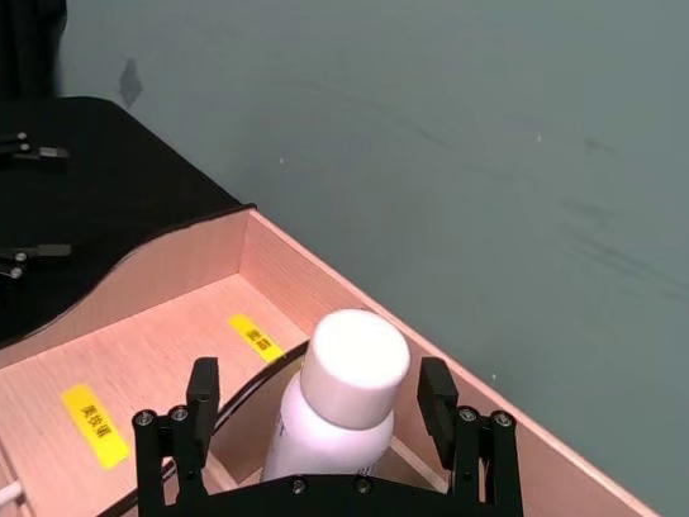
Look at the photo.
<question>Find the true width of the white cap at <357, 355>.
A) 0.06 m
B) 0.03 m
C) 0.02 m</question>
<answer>B</answer>
